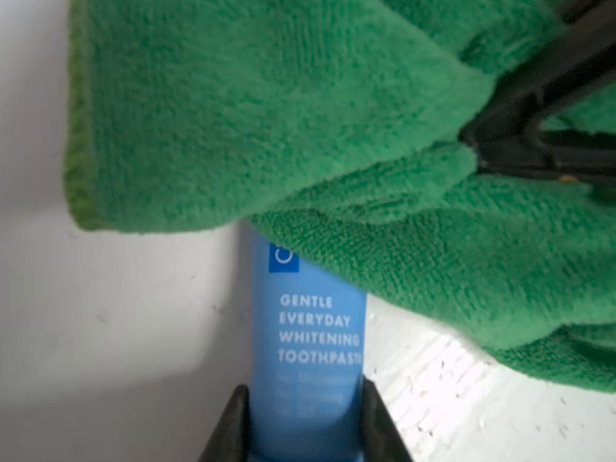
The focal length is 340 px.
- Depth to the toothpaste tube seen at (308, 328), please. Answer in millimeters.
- 83 millimeters
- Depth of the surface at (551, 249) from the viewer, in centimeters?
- 8.4 centimeters
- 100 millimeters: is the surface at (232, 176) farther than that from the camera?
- Nope
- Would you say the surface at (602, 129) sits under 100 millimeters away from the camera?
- Yep
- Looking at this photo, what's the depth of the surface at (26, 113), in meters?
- 0.098 meters
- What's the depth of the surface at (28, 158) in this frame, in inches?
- 3.8 inches
